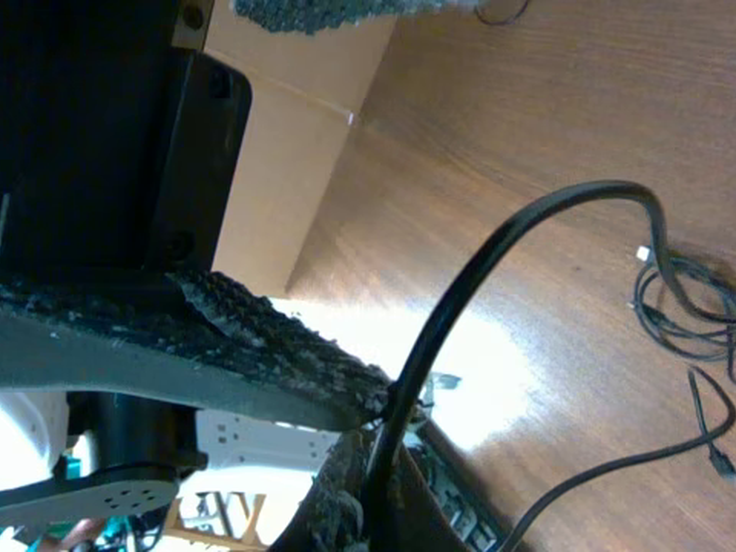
farther from viewpoint point 69,238 vs point 607,390: point 607,390
greater camera distance (point 463,460, point 692,293): point 463,460
point 34,82 z distance from camera (mm): 87
